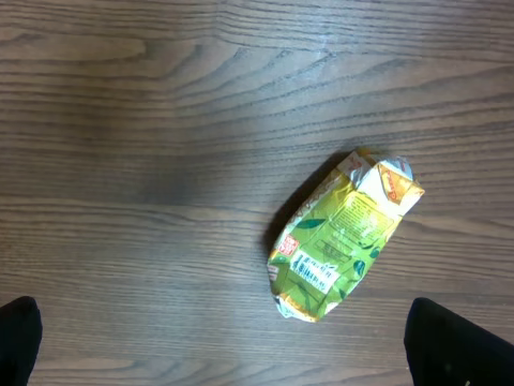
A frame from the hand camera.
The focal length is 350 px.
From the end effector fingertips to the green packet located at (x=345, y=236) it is 0.17 m.
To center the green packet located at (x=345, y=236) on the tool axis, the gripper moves 0.09 m right and 0.06 m down.
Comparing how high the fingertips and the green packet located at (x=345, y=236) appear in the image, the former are lower.
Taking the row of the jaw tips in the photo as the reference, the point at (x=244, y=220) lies above it.
